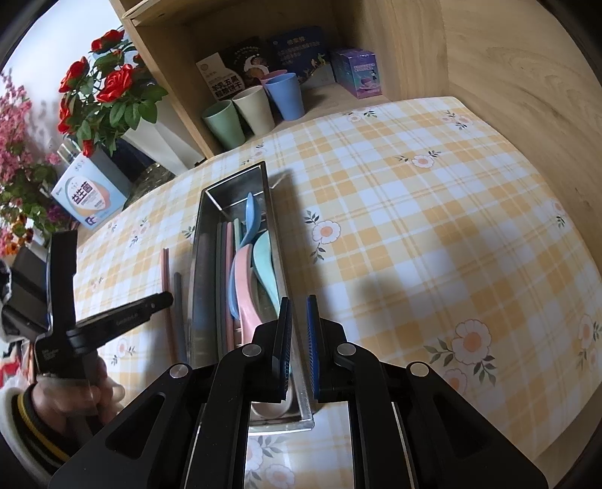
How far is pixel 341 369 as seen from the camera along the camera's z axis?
7.3 cm

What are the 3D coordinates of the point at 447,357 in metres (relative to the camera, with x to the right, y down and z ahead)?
(0.118, 0.084, 0.141)

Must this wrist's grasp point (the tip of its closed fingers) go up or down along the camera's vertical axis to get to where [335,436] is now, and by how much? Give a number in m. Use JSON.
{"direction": "down", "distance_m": 0.105}

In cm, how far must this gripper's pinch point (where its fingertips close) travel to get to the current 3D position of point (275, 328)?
3.8

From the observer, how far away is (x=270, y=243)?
0.202 metres

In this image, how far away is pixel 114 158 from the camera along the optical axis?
20.77 inches

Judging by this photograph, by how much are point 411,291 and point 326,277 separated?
0.079m

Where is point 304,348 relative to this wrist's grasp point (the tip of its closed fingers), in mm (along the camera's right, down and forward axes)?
(5, 45, 53)

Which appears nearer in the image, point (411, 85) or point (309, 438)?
point (309, 438)

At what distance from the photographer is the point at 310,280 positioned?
0.217m

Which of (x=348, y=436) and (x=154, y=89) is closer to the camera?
(x=348, y=436)

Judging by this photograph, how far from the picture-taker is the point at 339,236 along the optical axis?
23.5 centimetres

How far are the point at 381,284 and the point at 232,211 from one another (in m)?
0.216

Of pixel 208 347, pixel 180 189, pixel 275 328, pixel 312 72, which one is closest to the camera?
pixel 275 328

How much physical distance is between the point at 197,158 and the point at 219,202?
0.252 metres

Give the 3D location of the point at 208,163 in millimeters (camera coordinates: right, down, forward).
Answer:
(-181, -177, 426)

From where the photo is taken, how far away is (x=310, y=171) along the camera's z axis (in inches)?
12.08

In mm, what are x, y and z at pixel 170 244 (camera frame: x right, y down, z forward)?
(-193, -9, 319)

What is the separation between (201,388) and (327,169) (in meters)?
0.291

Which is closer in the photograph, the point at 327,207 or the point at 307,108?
the point at 327,207

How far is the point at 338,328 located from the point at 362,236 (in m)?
0.147

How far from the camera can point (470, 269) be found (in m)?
0.170

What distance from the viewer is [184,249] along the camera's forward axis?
301 millimetres

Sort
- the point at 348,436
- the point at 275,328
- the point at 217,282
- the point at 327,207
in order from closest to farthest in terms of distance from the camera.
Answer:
the point at 275,328, the point at 348,436, the point at 217,282, the point at 327,207

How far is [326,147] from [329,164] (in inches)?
1.90

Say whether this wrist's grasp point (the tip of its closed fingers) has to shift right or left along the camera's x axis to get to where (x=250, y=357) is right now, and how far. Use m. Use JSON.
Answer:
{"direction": "left", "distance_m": 0.017}

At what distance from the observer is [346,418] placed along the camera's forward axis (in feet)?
0.460
